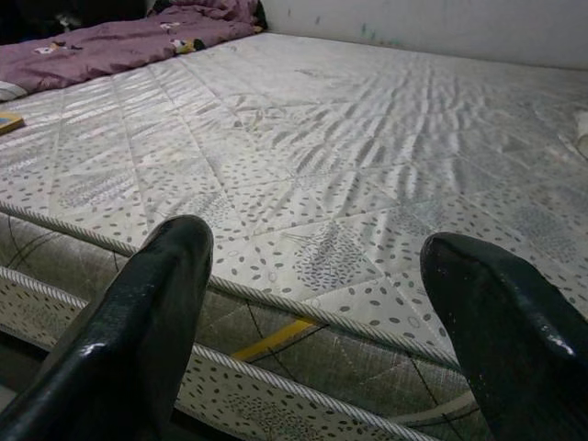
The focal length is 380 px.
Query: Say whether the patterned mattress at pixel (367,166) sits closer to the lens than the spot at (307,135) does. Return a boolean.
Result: true
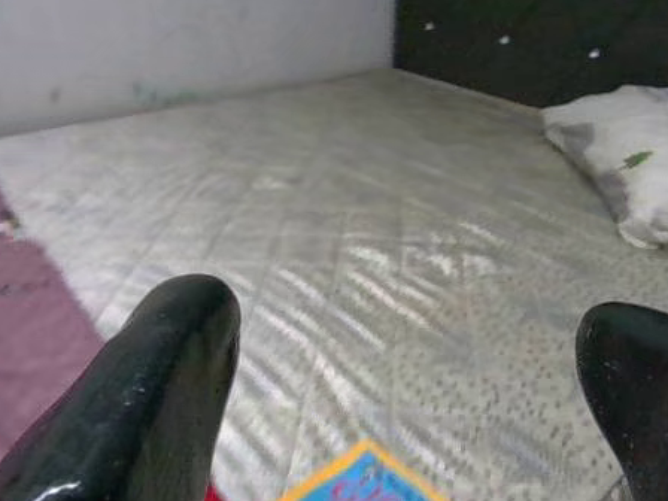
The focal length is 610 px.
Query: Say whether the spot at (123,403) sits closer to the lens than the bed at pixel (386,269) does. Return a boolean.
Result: true
